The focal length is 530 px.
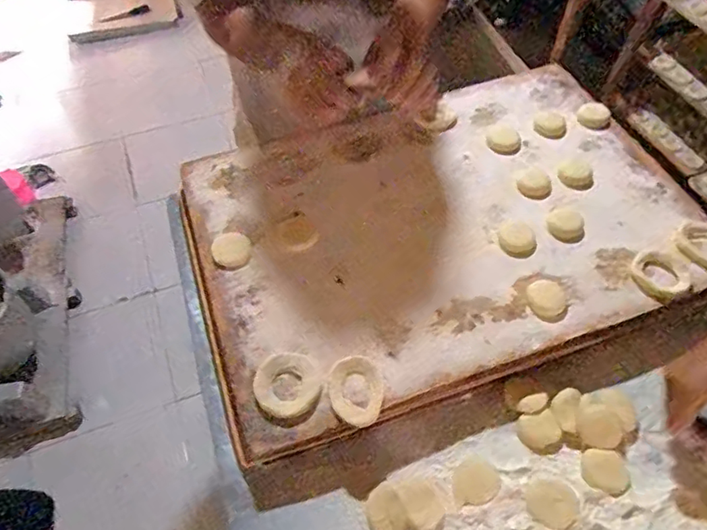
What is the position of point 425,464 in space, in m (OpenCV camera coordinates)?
(0.074, 0.207, 0.555)

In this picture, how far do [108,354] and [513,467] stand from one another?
1434 millimetres

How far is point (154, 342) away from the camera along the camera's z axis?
168.4 cm

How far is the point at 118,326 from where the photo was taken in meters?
1.707

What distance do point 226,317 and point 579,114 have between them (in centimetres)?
58.0

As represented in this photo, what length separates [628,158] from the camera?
733 mm

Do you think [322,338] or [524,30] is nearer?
[322,338]

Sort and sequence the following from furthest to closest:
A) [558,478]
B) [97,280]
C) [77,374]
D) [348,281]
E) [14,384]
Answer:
[97,280] > [77,374] > [14,384] > [348,281] > [558,478]

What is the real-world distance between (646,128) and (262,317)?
1.751 meters

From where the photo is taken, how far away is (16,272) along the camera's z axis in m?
1.735

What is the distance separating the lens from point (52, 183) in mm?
2132

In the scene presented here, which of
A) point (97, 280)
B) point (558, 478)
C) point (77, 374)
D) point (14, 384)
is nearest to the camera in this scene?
point (558, 478)

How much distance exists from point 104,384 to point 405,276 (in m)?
1.301

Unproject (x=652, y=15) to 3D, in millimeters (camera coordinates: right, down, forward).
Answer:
(956, -798, 1718)

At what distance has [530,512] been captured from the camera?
20.64 inches

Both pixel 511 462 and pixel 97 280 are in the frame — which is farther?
pixel 97 280

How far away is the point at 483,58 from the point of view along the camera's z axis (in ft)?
6.220

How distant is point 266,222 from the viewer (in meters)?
0.693

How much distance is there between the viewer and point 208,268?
63.9cm

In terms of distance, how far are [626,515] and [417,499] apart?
0.662 feet

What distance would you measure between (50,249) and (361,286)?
1584 millimetres

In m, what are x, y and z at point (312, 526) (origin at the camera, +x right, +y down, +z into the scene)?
(-0.040, 0.258, 0.527)

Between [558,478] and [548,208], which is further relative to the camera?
[548,208]
